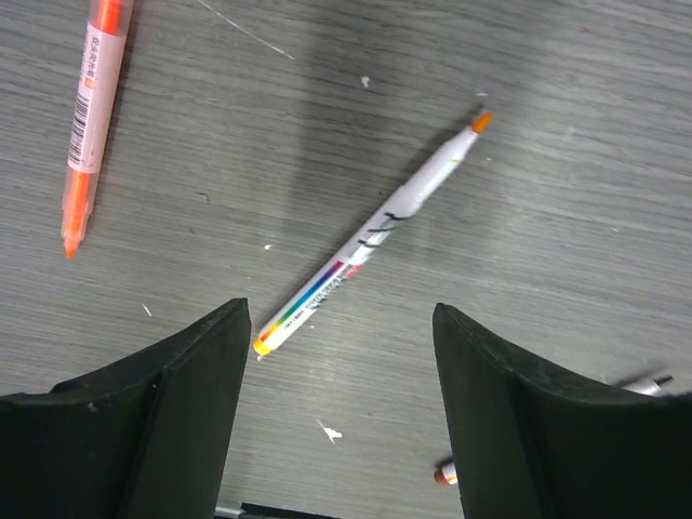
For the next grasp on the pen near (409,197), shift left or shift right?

Right.

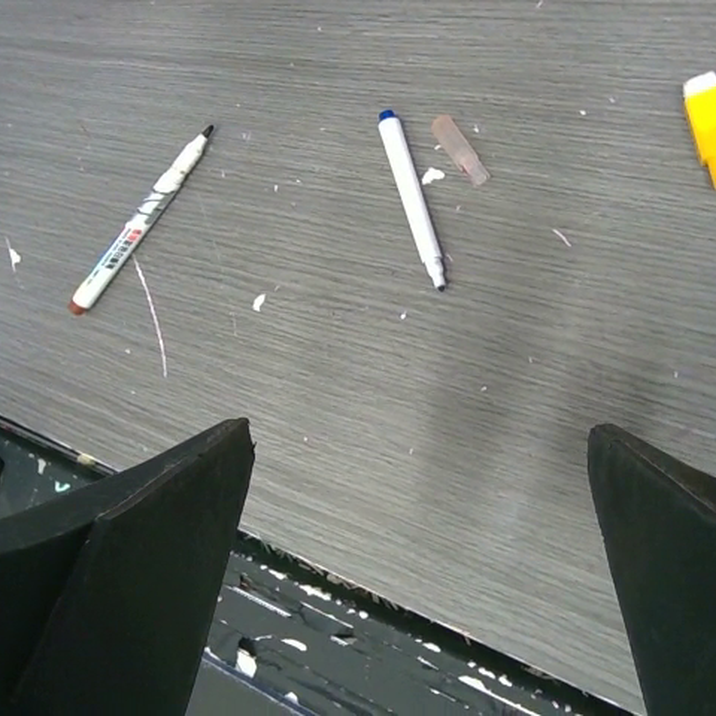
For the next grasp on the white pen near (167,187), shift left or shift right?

Left.

